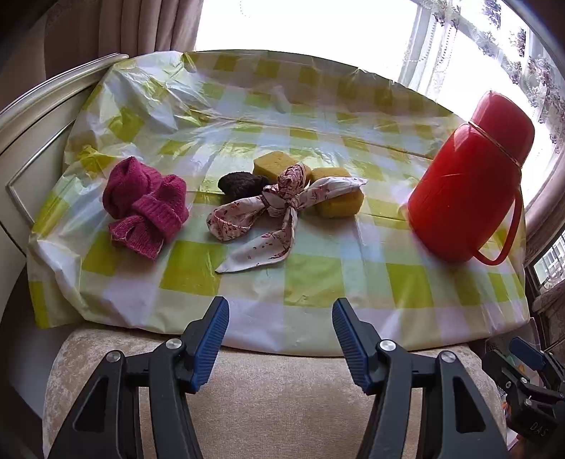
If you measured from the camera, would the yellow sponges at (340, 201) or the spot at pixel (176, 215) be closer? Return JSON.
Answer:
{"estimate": "spot at pixel (176, 215)"}
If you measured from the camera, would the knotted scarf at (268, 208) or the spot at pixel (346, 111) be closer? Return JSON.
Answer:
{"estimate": "knotted scarf at (268, 208)"}
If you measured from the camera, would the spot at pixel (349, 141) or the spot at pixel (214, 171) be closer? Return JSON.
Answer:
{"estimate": "spot at pixel (214, 171)"}
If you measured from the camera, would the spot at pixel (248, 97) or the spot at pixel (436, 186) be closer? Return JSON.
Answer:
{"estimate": "spot at pixel (436, 186)"}
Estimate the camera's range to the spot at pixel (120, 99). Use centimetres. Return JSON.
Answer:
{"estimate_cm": 24.9}
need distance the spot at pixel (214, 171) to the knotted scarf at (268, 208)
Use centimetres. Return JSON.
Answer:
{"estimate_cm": 12.2}
